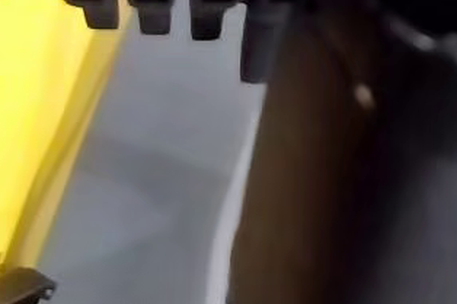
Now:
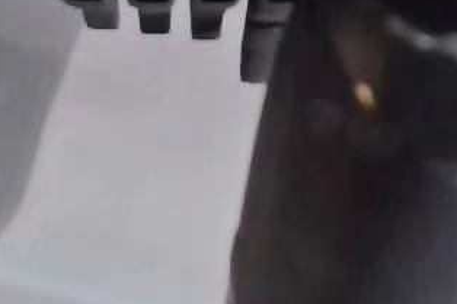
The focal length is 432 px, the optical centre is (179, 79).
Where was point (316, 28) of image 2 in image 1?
on the gripper
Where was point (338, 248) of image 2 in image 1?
on the gripper
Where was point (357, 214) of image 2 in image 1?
on the gripper
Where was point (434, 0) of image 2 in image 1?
on the gripper
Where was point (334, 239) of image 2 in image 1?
on the gripper
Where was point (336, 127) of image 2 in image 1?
on the gripper
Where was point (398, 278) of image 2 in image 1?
on the gripper
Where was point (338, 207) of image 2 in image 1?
on the gripper
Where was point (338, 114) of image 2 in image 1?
on the gripper
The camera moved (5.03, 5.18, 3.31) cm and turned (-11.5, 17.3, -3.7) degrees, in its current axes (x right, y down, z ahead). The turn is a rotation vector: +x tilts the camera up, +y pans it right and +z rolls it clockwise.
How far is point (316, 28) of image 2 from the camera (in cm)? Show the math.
In image 1: it moves with the camera, so can't triangulate
Depth ≈ 5.0 cm
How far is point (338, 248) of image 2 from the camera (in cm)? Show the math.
In image 1: it moves with the camera, so can't triangulate
Depth ≈ 4.7 cm
